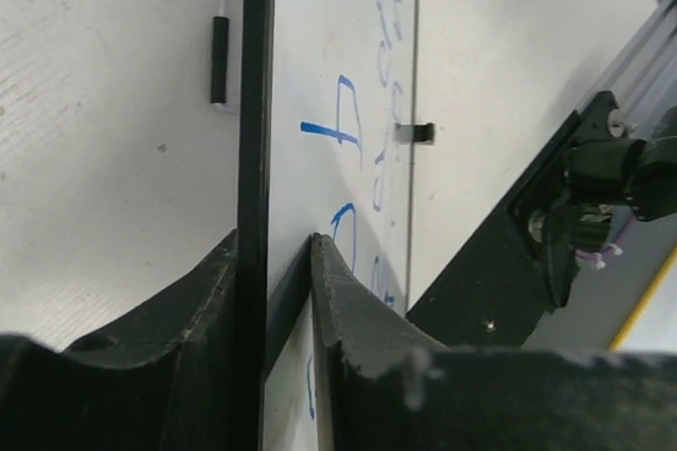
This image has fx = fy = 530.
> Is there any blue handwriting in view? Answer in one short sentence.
Yes, there are blue marker strokes on a white surface.
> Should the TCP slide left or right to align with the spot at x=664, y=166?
right
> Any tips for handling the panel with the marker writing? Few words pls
Grip the edge, avoid smearing the writing.
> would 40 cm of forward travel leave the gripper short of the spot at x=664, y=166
no
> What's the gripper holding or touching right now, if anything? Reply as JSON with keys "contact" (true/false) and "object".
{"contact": true, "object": "white panel with blue marker writing"}
